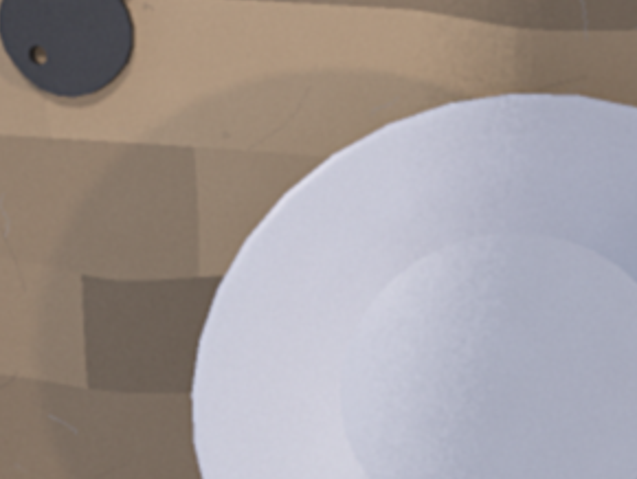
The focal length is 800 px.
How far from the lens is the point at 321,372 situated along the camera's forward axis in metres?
0.191

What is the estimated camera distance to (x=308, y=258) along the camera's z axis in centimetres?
17.6

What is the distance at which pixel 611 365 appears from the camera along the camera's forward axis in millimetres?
189

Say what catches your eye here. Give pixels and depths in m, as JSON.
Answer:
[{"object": "plate", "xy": [523, 372], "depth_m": 0.191}, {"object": "key", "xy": [88, 7], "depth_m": 0.178}]

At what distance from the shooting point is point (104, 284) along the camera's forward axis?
19.7cm

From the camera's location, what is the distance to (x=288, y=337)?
184 millimetres

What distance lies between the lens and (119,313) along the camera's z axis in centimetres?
19.9

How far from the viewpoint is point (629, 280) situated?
18.3cm
